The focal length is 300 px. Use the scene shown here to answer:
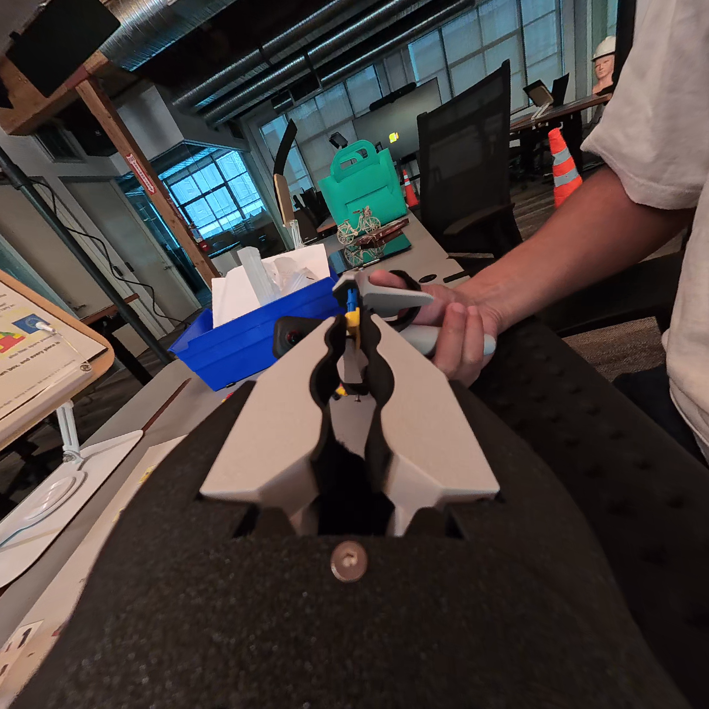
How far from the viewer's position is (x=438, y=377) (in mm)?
97

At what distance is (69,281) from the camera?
380.8 centimetres

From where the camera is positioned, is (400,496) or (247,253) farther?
(247,253)

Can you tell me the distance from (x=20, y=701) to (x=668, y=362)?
1.096 ft

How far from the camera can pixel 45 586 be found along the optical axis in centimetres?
29.1

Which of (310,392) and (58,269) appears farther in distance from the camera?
(58,269)

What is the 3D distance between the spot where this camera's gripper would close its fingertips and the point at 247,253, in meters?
0.31

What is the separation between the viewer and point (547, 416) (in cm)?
21.0

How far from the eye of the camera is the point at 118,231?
183.23 inches

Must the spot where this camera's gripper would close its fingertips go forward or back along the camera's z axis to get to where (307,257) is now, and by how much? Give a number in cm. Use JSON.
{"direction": "forward", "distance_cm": 44.9}

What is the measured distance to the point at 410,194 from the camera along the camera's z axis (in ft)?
10.00

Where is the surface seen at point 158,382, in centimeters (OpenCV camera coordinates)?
(-45.4, 6.5, 68.9)

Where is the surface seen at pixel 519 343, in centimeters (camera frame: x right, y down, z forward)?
(15.8, -1.0, 28.4)

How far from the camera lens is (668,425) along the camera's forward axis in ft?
0.79

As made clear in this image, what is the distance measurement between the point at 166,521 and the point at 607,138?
0.42 m

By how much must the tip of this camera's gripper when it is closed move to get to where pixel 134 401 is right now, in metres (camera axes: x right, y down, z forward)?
(-0.481, 0.117, 0.498)

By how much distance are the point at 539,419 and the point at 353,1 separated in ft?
19.12

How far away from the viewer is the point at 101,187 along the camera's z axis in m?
4.60

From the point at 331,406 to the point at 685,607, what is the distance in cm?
28.6

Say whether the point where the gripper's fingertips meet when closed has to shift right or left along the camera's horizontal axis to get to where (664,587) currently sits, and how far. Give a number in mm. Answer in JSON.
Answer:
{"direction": "right", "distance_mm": 128}

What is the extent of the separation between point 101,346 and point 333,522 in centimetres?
46.9

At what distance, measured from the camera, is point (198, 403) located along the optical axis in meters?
0.51

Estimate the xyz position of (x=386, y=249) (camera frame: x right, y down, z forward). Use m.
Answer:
(0.093, -0.310, 0.877)

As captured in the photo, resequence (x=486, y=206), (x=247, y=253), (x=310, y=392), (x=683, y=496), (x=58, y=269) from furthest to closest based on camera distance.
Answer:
(x=58, y=269), (x=486, y=206), (x=247, y=253), (x=683, y=496), (x=310, y=392)

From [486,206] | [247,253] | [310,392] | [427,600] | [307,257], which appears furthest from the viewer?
[486,206]

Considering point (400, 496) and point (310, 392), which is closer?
point (400, 496)

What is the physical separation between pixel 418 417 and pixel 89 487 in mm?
528
